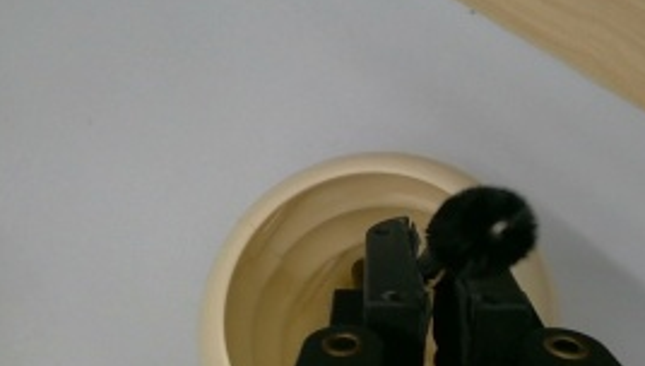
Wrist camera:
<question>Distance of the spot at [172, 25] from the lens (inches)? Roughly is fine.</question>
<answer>14in.</answer>
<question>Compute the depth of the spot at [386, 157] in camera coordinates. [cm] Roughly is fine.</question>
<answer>16cm.</answer>
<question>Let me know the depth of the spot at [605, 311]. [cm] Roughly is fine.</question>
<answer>21cm.</answer>
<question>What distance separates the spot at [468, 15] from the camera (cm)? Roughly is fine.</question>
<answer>30cm.</answer>
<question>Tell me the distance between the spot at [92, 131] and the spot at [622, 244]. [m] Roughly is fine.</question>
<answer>0.29m.</answer>
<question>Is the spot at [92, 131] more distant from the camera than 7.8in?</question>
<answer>Yes.</answer>
